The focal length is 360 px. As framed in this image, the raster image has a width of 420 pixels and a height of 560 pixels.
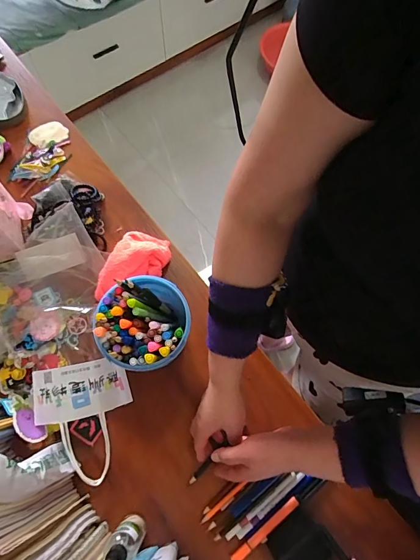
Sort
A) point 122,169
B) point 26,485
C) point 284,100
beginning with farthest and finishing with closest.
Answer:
point 122,169
point 26,485
point 284,100

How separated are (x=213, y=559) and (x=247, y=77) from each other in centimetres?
217.0

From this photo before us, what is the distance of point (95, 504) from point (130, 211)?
498 mm

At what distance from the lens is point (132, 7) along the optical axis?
142.9 cm

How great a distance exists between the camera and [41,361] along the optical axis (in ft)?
1.92

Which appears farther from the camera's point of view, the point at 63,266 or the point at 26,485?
the point at 63,266

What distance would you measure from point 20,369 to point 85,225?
0.27 metres

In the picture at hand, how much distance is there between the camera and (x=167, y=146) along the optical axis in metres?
2.17

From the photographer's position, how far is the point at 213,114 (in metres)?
2.19

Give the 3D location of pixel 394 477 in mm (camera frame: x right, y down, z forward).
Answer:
(192, 206, 373)

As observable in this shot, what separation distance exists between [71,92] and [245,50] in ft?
3.16

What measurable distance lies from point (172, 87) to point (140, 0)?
50.4cm

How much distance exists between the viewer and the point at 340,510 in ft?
1.76

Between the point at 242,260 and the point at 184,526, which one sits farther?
the point at 184,526

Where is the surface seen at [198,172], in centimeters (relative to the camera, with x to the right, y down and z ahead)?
(-7.9, -71.6, 237.8)

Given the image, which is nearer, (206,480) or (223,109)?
(206,480)

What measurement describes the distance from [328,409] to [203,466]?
272mm

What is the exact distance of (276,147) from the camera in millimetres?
302

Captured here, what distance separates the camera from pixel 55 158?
0.72 meters

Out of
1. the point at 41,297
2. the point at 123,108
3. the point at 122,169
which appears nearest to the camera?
the point at 41,297

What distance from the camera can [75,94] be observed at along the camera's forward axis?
160.6 centimetres

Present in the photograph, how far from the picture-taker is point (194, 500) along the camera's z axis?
54.2 centimetres

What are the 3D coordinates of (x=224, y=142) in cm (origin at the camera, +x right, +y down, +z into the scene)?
(9.8, -90.4, 235.0)
